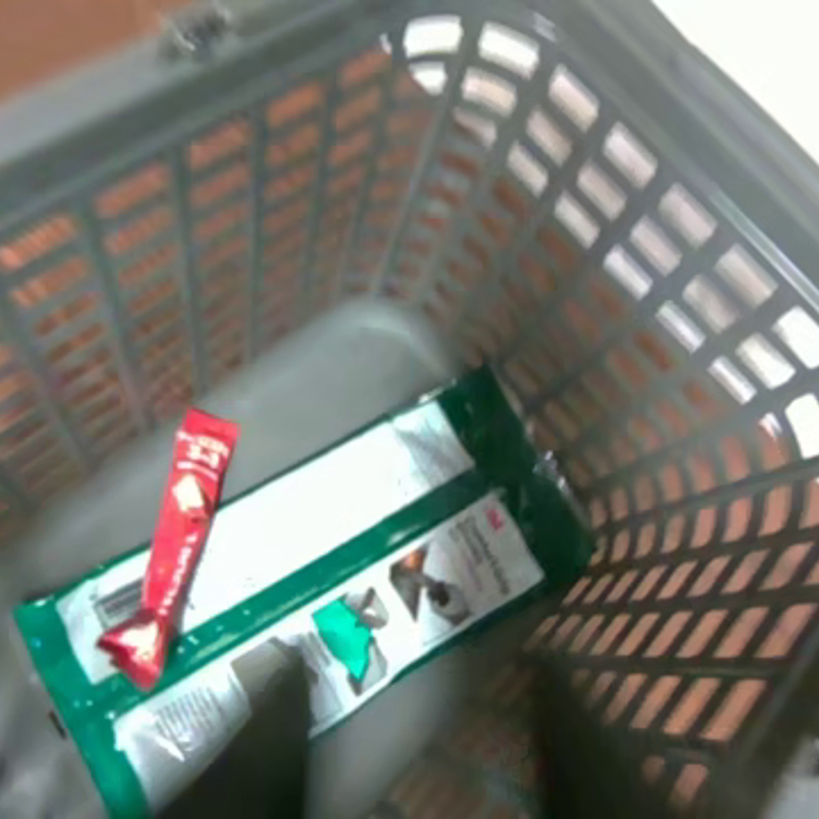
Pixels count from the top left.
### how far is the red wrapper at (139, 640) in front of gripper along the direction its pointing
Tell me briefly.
Estimated 21.3 centimetres.

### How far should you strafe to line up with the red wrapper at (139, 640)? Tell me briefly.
Best guess: 13.9 centimetres to the left.

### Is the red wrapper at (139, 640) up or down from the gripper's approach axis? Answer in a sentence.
Move down.

